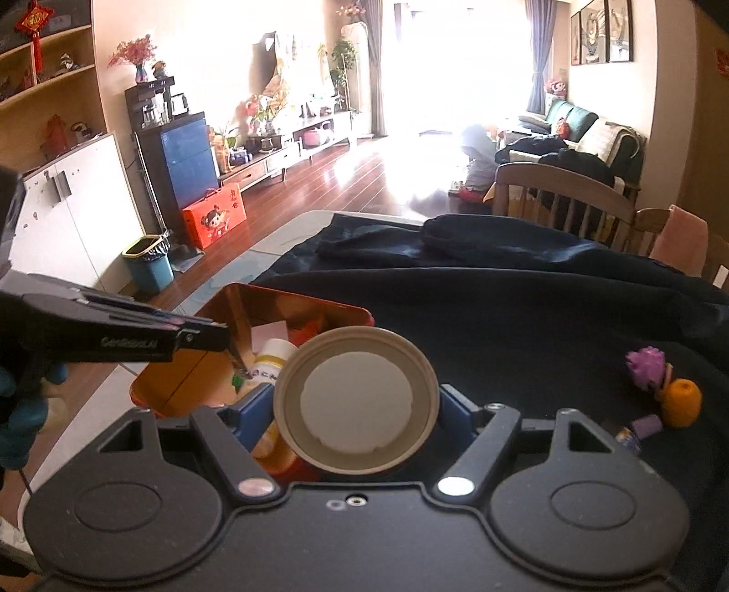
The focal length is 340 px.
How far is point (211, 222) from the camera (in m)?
2.11
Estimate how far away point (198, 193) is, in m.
2.05
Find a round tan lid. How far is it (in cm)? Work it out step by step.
Pixel: (355, 399)
Opposite edges: (274, 400), (438, 400)
Span in pixels = 438 - 274 = 164 px
True span ~ 6.6 cm
Depth = focal length * true span / span in pixels = 340 * 6.6 / 164 = 13.7 cm
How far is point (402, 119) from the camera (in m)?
4.12
